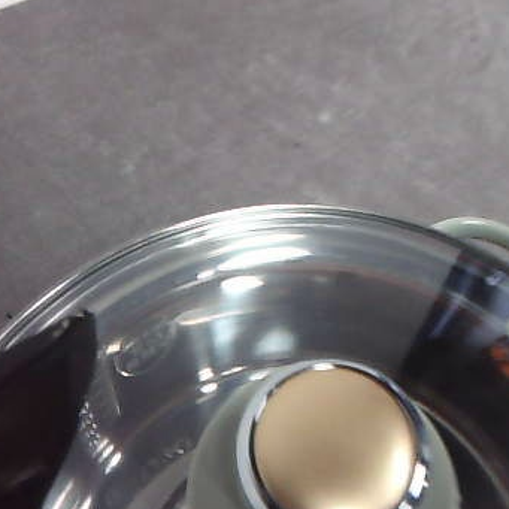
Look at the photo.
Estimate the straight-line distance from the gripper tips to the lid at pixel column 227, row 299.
5.5 in
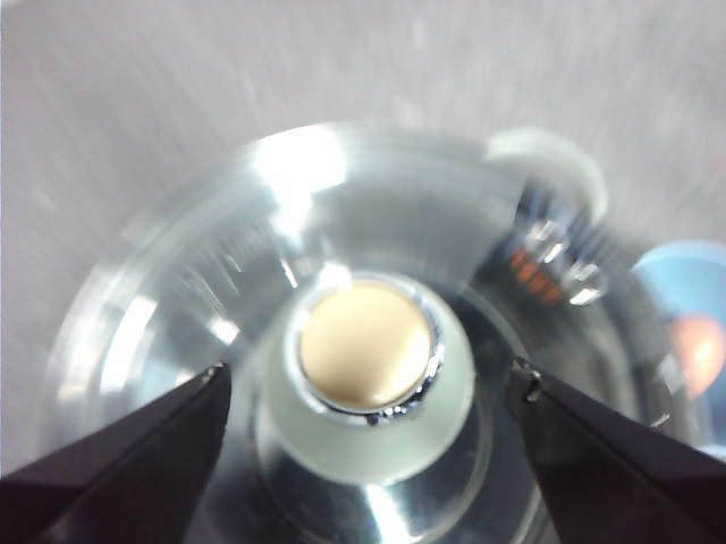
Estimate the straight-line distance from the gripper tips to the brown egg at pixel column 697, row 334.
10.4 in
